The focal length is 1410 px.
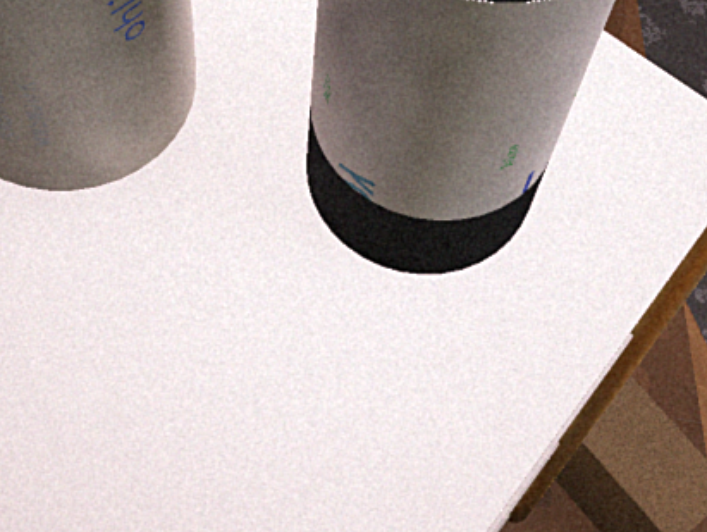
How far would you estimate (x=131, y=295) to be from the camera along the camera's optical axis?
443 mm

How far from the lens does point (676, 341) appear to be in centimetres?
100.1

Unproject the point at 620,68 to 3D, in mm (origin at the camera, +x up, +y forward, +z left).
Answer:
(69, 490, -92)

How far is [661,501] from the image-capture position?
0.860 metres

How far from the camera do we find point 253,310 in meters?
0.444

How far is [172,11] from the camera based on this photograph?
40.3 cm

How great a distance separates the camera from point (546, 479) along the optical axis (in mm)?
841

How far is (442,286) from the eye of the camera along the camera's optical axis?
0.451 m

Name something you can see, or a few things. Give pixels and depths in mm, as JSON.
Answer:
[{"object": "box", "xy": [640, 479], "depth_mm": 865}]

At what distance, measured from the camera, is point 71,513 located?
414 millimetres

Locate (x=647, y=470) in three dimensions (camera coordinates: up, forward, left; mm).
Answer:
(-127, 868, -183)
